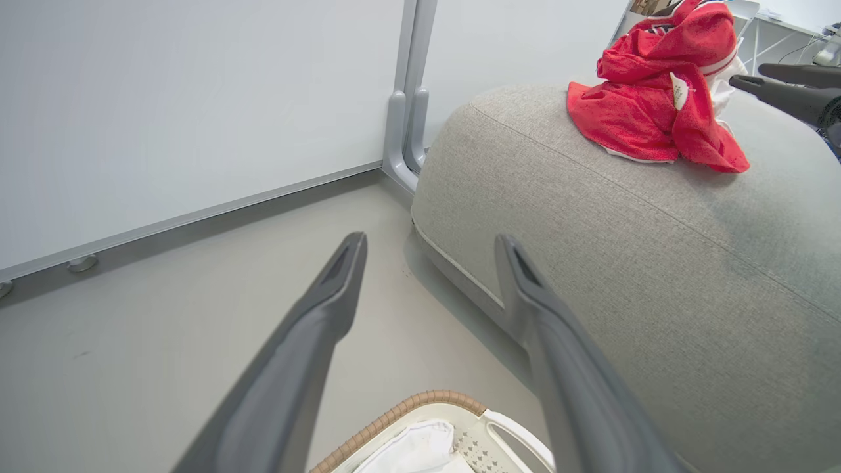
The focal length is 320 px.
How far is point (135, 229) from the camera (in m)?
0.448
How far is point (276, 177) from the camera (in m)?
0.554
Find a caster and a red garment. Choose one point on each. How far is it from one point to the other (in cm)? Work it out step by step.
Caster: at (83, 263), depth ~ 43.8 cm
Red garment: at (626, 115), depth ~ 31.0 cm
Gap in the image plane ~ 70.4 cm
Depth gap = 43.8 - 31.0 = 12.8 cm
Straight-line distance = sqrt(gap in the image plane**2 + depth gap**2) = sqrt(70.4**2 + 12.8**2) = 71.6 cm
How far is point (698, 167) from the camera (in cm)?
31.9
